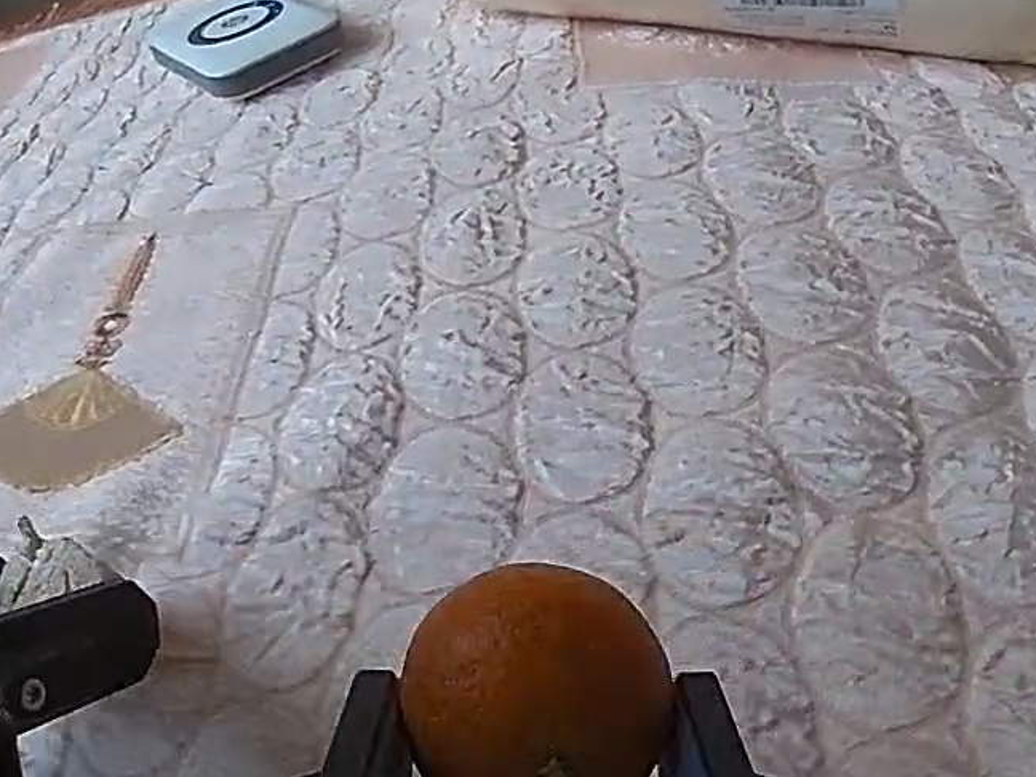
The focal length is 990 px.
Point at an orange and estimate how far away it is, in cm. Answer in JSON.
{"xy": [537, 696], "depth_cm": 10.3}
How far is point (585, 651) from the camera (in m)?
0.105
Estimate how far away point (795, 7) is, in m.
0.283
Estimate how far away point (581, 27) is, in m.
0.340
